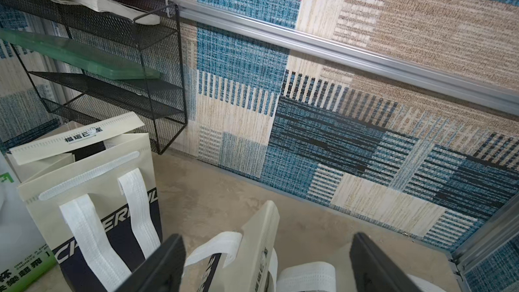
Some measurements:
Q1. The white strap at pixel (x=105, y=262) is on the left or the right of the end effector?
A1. left

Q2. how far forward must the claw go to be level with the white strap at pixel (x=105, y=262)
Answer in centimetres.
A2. 9.0

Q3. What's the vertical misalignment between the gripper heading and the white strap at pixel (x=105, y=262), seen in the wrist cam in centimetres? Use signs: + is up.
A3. -14.9

